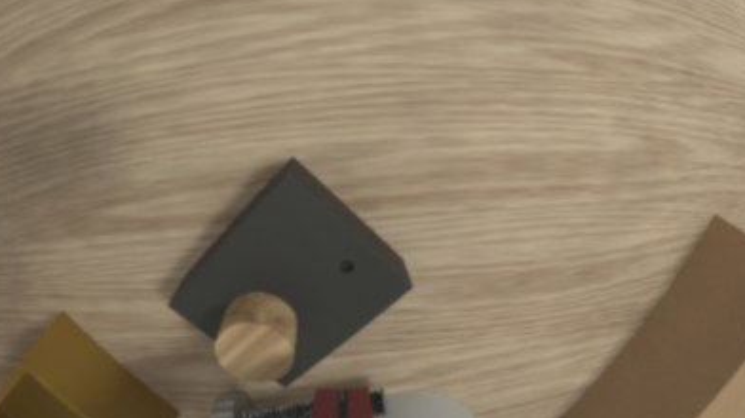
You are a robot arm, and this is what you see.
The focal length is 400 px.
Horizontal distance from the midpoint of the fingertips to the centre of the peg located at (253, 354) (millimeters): 33 millimetres
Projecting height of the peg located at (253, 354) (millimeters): 20 millimetres
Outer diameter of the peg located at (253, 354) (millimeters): 30 millimetres
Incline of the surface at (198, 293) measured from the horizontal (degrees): 0°
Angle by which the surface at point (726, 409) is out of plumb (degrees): 90°
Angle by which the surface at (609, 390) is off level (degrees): 90°
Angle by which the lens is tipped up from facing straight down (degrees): 22°
